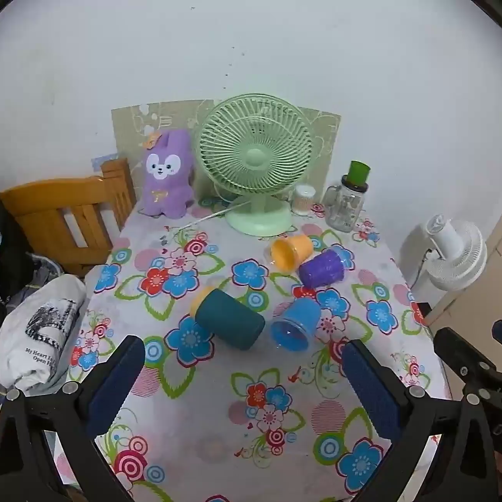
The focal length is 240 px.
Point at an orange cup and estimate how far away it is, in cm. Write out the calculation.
Location: (287, 253)
Edges: (273, 265), (306, 235)
Apparent span = sqrt((306 - 273)^2 + (265 - 235)^2) = 45 px
Real span ≈ 9.6 cm
Distance = focal length * real span / apparent span = 240 * 9.6 / 45 = 51.2 cm
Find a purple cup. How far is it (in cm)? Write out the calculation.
Location: (326, 269)
Edges: (314, 257), (328, 284)
Apparent span = sqrt((328 - 314)^2 + (284 - 257)^2) = 30 px
Real span ≈ 5.9 cm
Distance = focal length * real span / apparent span = 240 * 5.9 / 30 = 47.2 cm
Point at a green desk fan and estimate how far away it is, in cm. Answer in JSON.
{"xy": [255, 140], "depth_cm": 35.8}
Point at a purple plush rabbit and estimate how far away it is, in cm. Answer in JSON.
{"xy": [167, 190], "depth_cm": 54.1}
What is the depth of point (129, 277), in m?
0.46
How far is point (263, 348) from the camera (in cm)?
37.5
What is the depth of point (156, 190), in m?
0.54
